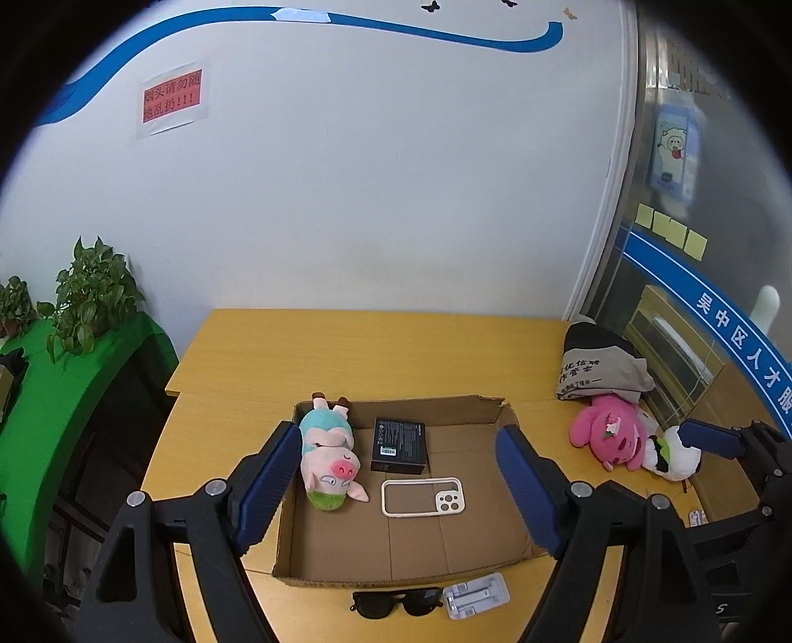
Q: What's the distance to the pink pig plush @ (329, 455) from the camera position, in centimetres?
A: 46.4 centimetres.
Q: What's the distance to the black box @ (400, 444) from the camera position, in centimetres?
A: 55.4 centimetres.
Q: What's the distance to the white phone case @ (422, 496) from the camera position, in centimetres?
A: 51.1 centimetres.
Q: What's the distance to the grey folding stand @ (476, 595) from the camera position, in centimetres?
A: 34.8 centimetres.
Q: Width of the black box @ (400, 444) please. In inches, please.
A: 4.0 inches.
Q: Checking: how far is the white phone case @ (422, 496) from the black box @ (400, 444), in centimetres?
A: 10.9 centimetres.
